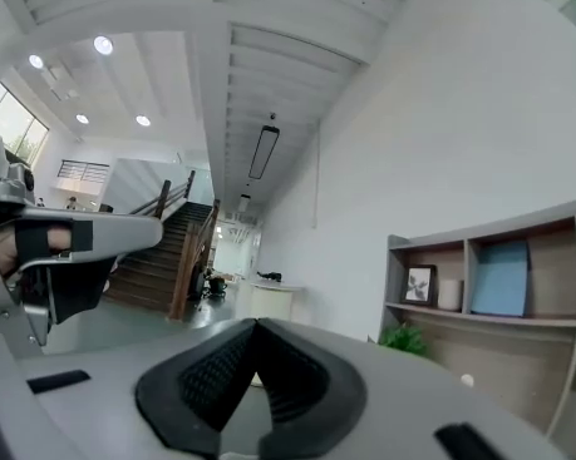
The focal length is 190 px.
Input: Less than 170 centimetres from the camera: is that where the spot at pixel 355,149 is? Reply YES or NO.
Output: YES
Input: From the camera's point of view, is the spot at pixel 116,218 more than 5 centimetres away? Reply YES or NO.
Output: YES
Input: The spot at pixel 305,222 and the spot at pixel 178,69: how much farther off is the second one? No need to be exact. Write numbers in words.
Output: Ninety-nine centimetres
Input: Tell me: the spot at pixel 218,317 or the spot at pixel 269,127, which is nearer the camera?
Output: The spot at pixel 269,127
Input: How far from the camera would you say the spot at pixel 310,92 is? No need to be exact. Write numbers in words.
Output: One hundred sixty-four centimetres
Input: In three-dimensional space, how far apart are the spot at pixel 269,127 and the spot at pixel 355,149? No need to be exact. Write numbers in words.
Output: Ninety-seven centimetres
